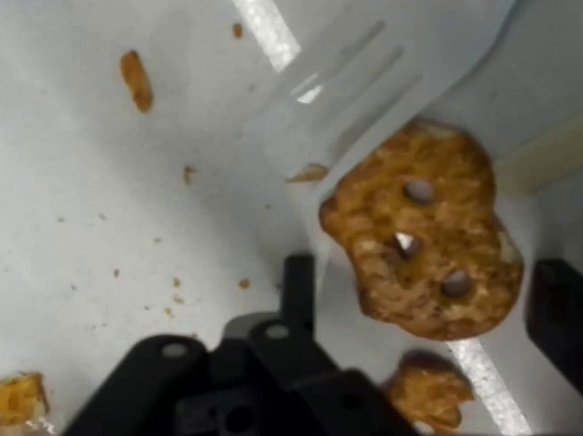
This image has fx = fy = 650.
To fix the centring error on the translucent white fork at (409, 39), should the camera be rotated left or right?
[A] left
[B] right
B
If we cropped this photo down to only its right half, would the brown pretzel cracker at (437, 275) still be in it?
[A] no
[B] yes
B
